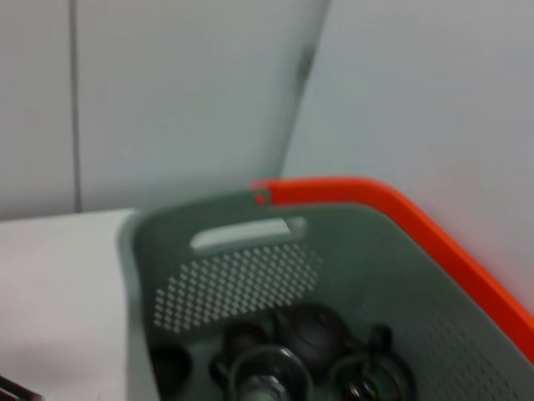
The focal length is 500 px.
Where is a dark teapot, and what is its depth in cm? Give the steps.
Position in the image: (309, 329)
Opposite edges: (286, 308), (337, 359)
Span in pixels = sqrt((337 - 286)^2 + (359 - 308)^2) = 72 px
Physical span ≈ 6.9 cm
Distance from the camera = focal length * physical span / span in pixels = 500 * 6.9 / 72 = 47.9 cm
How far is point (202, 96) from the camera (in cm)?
59.2
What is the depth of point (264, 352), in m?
0.465
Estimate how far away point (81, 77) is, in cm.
52.1
